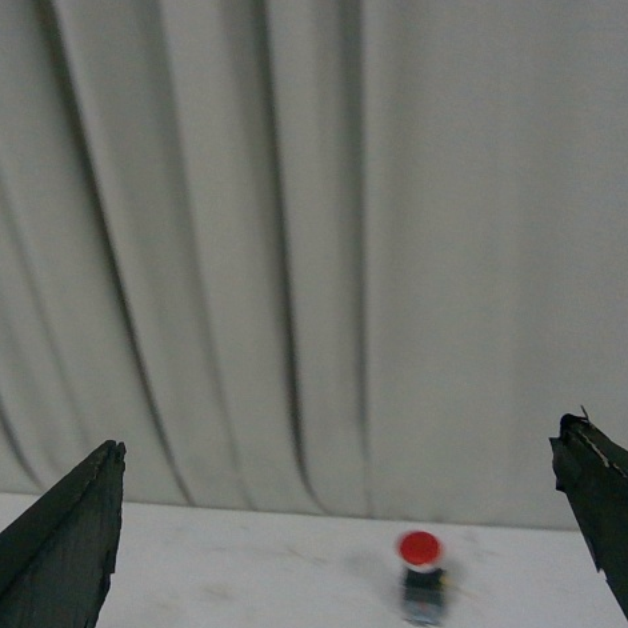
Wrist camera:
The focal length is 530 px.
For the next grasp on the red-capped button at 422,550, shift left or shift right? right
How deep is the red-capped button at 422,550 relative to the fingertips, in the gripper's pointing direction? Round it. 0.22 m
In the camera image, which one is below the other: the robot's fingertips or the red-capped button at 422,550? the red-capped button at 422,550
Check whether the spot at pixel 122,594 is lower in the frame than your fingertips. yes
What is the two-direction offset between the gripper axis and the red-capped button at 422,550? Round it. 0.12 m right; 0.33 m down
